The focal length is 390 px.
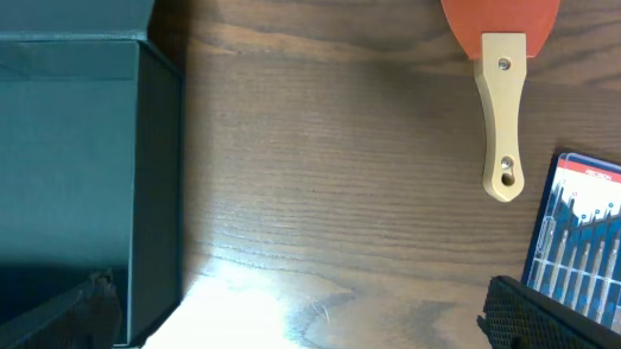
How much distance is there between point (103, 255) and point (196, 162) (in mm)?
101

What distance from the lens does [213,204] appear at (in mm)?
300

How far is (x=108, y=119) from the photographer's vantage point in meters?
0.30

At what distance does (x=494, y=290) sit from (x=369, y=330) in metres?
0.23

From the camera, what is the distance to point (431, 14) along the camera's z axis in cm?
31.0

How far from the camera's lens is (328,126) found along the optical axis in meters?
0.30

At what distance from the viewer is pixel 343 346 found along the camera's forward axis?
300 mm

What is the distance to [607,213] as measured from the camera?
0.30 metres

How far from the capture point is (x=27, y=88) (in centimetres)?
29.5

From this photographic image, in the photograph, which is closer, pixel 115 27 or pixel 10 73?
pixel 115 27

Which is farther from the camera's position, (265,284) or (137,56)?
(265,284)

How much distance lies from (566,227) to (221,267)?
0.27 meters

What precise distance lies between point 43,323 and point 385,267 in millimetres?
261

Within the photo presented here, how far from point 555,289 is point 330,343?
175mm

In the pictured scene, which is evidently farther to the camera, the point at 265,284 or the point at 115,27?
the point at 265,284

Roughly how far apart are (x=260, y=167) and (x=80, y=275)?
0.16 m

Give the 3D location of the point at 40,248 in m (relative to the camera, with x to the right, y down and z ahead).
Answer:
(-0.210, 0.058, 0.292)

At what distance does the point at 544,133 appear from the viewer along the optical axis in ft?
1.01

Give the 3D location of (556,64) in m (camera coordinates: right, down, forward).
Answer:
(0.197, -0.088, 0.311)

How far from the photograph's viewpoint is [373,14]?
1.012ft

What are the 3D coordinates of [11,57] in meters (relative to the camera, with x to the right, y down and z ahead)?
(-0.201, -0.078, 0.248)
